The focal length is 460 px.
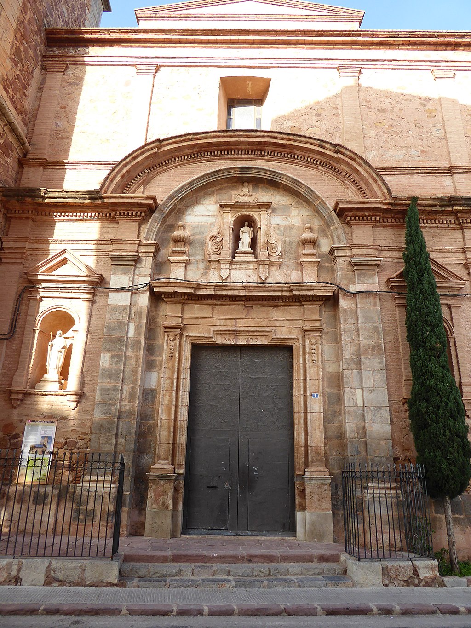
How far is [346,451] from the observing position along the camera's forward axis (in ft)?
25.8

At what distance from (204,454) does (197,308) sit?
274 centimetres

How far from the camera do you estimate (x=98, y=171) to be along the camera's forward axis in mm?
9859

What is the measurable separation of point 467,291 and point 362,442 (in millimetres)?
3628

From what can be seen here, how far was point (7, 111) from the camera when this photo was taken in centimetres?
898

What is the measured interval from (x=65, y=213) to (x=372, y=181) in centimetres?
630

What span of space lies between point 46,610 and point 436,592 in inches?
189

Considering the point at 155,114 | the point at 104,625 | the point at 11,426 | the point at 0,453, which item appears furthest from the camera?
the point at 155,114

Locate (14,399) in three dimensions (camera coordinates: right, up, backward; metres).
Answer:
(-3.90, -1.50, -8.07)

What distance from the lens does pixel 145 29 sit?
1098 centimetres

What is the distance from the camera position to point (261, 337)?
873 centimetres

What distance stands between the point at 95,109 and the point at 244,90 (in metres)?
3.63

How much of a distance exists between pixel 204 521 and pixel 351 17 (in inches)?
475

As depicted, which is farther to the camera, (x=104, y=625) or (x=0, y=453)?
(x=0, y=453)

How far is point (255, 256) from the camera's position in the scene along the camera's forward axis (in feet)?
30.8

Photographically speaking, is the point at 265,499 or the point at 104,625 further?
the point at 265,499

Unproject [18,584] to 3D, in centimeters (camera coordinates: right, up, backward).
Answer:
(-269, -335, -566)

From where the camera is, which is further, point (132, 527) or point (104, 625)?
point (132, 527)

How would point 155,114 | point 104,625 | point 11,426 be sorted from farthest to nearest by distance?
point 155,114
point 11,426
point 104,625

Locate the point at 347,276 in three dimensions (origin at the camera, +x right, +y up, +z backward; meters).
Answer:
(2.16, 0.72, -8.83)

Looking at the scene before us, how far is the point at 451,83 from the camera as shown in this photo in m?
10.7

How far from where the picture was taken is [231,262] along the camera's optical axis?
362 inches

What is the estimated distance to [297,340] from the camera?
8.71 metres
